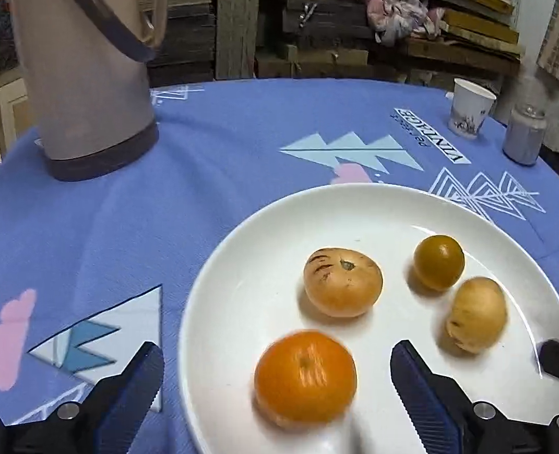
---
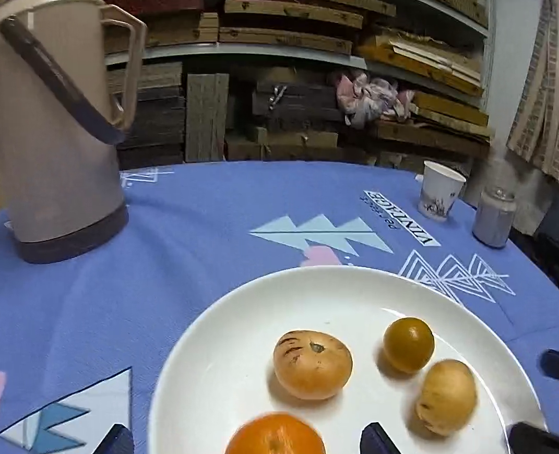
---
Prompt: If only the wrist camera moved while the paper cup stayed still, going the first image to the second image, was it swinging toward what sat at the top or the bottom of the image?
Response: the top

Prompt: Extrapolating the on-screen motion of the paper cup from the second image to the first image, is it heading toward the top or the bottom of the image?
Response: the top

